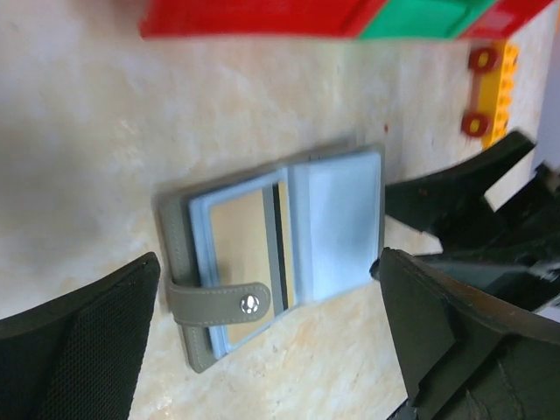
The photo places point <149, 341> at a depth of 19.1 centimeters.
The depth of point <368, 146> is 29.0 centimeters.
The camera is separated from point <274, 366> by 26.5 centimeters.
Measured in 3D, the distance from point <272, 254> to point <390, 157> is 15.0 centimeters.
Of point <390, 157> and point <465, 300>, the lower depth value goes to point <465, 300>.
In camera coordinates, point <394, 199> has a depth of 28.9 centimeters.
